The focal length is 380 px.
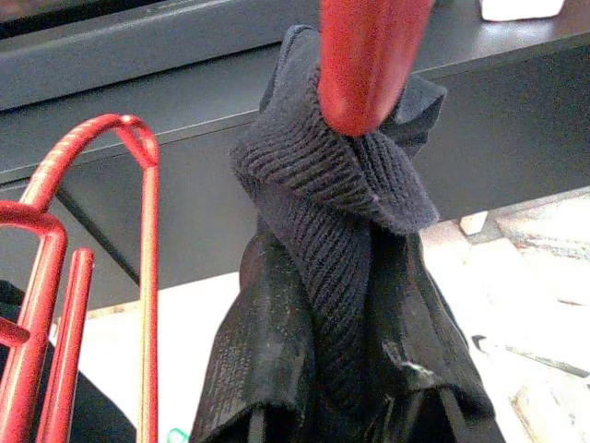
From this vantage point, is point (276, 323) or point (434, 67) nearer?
point (276, 323)

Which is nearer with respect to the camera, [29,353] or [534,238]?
[29,353]

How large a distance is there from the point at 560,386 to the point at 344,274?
2.626 feet

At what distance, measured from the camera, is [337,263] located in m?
0.06

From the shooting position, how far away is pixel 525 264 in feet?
2.67

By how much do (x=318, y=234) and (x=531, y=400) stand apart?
2.552 feet

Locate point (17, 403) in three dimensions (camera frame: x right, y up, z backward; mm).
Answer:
(-89, -58, -117)

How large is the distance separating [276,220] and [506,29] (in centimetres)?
58.6

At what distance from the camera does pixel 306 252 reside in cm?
6.4

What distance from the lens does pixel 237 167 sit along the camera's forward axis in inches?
2.80

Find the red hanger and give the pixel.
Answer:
[365,55]

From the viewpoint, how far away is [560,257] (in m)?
0.81

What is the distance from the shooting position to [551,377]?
26.42 inches

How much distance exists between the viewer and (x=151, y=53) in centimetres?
55.7

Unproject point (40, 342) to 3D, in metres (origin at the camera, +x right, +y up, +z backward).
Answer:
(-0.089, -0.042, -0.127)

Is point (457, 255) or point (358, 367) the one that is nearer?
point (358, 367)

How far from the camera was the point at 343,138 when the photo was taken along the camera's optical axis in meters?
0.06

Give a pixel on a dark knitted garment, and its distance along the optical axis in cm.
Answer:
(342, 231), 6.3 cm
